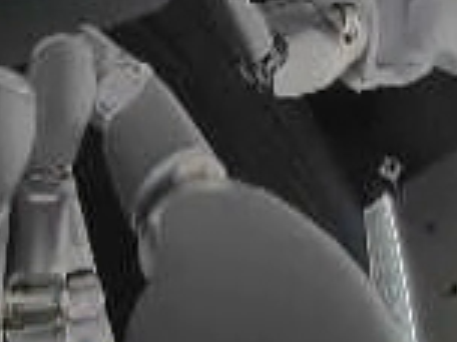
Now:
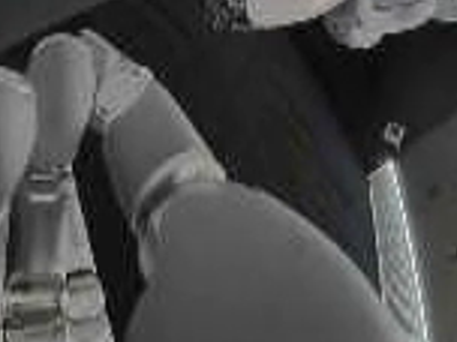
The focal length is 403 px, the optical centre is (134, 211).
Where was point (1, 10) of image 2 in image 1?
[6, 30]
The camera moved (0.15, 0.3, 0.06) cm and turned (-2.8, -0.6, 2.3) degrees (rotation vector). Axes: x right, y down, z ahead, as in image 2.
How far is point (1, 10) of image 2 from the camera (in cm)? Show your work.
In image 1: (6, 30)
Lens distortion: too large to triangulate
Estimated depth ≈ 35.6 cm
